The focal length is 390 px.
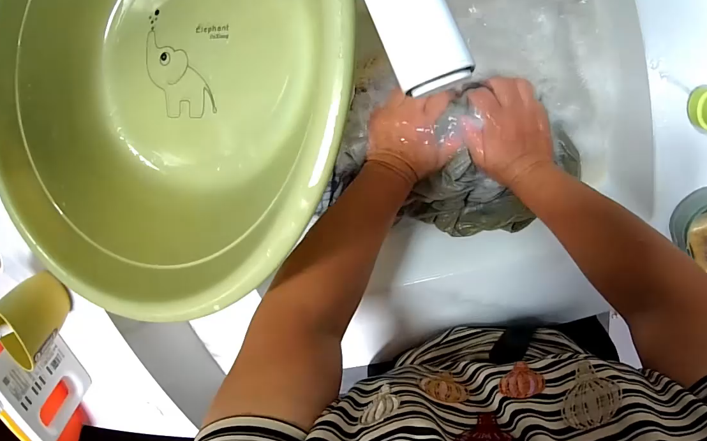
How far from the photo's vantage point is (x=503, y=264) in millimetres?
446

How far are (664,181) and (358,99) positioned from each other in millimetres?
371

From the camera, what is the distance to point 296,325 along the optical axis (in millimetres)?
287

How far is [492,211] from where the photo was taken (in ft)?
1.486

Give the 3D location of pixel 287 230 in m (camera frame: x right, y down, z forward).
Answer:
(-0.043, 0.006, 0.255)

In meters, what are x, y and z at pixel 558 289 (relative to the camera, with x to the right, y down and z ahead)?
(0.256, 0.087, 0.441)

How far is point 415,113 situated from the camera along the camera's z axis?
0.421 m

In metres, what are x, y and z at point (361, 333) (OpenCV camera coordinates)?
(0.007, 0.146, 0.496)

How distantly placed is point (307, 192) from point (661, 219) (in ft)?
1.343

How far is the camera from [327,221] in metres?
0.398

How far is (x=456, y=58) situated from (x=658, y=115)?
1.141ft

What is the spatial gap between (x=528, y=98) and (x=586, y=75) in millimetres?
87

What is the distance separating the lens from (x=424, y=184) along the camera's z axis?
476 mm

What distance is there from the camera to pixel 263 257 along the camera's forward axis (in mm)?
266

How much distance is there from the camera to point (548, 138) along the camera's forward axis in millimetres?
408

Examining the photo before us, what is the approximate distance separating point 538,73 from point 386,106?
0.187 meters

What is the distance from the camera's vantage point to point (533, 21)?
1.240 ft

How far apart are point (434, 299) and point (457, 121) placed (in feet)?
0.681
